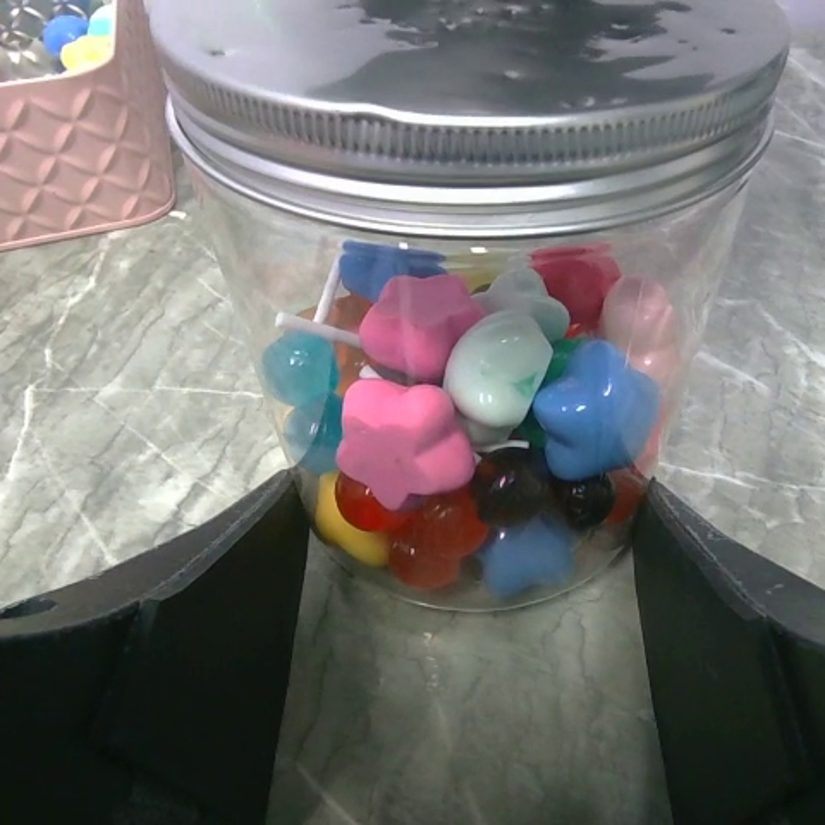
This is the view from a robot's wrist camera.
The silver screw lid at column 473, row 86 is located 9.7 cm from the end effector's fingertips.
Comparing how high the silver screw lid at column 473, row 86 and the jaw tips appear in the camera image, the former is higher.
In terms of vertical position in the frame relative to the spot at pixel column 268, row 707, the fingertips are further up.
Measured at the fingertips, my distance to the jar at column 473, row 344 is 6.7 cm.
